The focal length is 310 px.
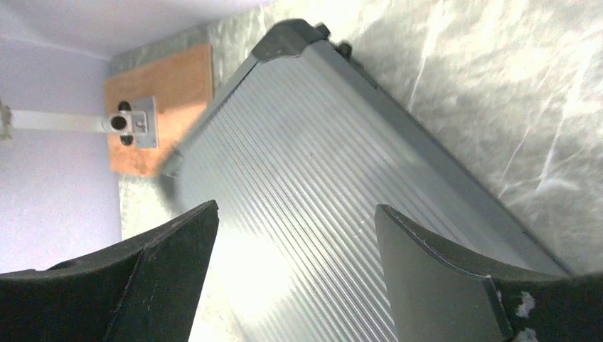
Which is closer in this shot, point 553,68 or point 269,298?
point 553,68

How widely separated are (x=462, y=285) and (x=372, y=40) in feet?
0.939

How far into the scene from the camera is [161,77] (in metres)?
0.560

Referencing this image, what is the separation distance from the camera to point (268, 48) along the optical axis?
0.264 m

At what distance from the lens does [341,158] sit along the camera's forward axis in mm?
227

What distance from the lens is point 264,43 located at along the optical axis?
0.873 ft

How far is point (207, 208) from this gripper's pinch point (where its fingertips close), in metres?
0.040

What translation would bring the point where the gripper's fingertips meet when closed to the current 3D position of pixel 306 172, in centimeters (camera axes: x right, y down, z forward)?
(0.6, -1.6, 10.0)

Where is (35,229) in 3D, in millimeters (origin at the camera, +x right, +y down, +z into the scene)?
(-630, 139, 707)

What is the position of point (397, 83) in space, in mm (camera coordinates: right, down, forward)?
(86, -81, 293)

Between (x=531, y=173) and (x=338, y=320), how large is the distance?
188mm

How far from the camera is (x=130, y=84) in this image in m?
0.646

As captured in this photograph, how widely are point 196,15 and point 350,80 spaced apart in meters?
0.339

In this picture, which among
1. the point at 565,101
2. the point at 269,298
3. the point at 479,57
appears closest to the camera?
the point at 565,101

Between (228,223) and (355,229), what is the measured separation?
148 mm

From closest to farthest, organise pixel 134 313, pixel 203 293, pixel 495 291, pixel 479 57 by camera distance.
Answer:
pixel 495 291
pixel 134 313
pixel 479 57
pixel 203 293

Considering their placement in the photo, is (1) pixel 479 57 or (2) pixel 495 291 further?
(1) pixel 479 57

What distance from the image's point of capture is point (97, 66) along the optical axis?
76.9 cm

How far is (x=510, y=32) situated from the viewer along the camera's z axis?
0.767 feet

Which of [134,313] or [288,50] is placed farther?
[288,50]

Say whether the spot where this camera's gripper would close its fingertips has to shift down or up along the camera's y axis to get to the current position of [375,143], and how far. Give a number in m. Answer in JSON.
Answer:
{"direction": "up", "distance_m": 0.036}

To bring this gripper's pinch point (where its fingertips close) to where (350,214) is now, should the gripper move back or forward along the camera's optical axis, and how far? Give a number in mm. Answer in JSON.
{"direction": "forward", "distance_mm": 78}

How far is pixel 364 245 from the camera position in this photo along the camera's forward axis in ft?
0.728

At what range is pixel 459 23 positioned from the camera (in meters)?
0.255

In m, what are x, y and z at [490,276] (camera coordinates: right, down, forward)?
(0.037, 0.021, 0.061)

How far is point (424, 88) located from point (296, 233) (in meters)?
0.172

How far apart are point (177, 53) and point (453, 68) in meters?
0.443
